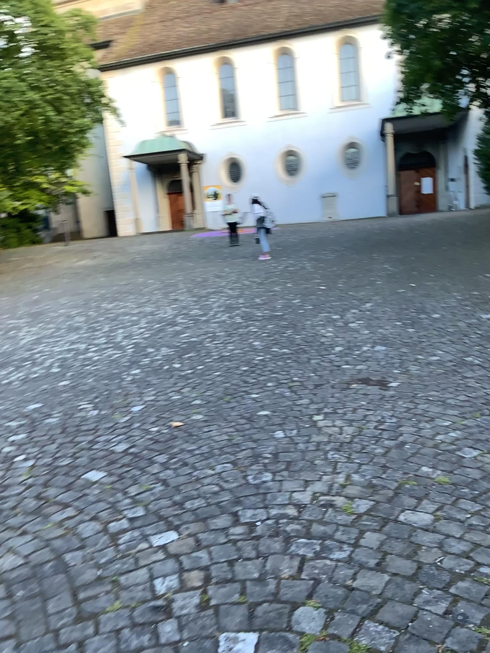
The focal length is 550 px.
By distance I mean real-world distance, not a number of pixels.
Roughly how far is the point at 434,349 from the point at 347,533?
2743mm

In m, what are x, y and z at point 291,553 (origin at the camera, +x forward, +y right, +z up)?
(1.80, 0.15, -0.77)

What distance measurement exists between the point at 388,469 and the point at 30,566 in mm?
1458

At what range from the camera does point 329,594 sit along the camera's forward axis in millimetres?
1581

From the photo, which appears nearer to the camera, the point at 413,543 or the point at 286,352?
the point at 413,543

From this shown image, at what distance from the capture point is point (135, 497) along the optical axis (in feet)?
7.61

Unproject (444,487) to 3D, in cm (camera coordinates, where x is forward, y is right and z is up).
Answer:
(215, 79, -66)

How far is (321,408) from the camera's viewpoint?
3301 mm

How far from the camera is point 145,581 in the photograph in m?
1.72

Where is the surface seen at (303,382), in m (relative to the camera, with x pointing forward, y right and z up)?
(3.89, 0.43, -0.45)

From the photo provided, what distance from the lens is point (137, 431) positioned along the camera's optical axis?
320 centimetres

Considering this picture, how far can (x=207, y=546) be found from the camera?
189cm

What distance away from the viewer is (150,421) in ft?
11.1

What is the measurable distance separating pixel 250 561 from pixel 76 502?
3.01 feet

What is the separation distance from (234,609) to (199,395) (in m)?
2.30

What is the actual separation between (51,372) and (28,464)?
2256mm

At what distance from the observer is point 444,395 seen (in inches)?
129

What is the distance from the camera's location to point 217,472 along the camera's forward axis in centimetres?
251

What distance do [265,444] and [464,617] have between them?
1.46 metres
